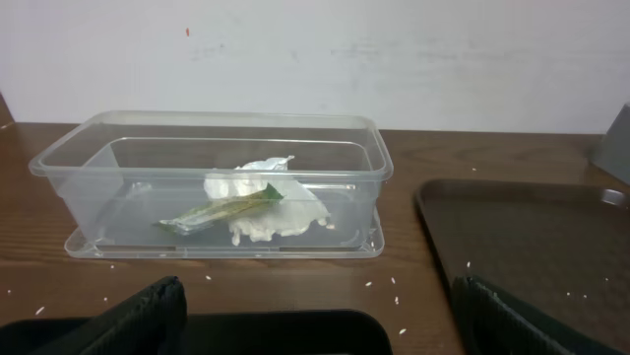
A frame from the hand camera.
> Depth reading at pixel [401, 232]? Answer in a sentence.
The camera is 367 mm from pixel [401, 232].
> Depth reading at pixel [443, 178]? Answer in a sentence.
The camera is 441 mm from pixel [443, 178].
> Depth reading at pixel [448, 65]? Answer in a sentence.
The camera is 565 mm from pixel [448, 65].
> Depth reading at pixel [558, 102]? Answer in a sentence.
The camera is 606 mm from pixel [558, 102].
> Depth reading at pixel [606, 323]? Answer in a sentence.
The camera is 270 mm from pixel [606, 323].
